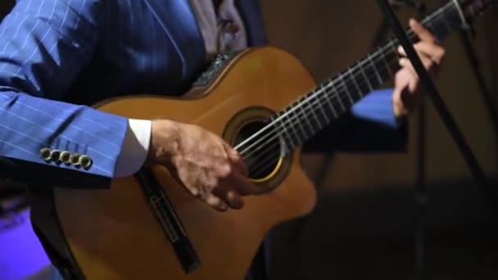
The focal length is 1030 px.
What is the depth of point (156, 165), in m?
1.389
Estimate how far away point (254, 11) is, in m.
1.671
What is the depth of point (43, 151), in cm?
127.5
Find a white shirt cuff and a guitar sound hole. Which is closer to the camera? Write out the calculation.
White shirt cuff: pixel (134, 147), depth: about 132.7 cm
Guitar sound hole: pixel (260, 150), depth: about 152.1 cm
Compare the depths: 132.7 < 152.1
Closer: white shirt cuff
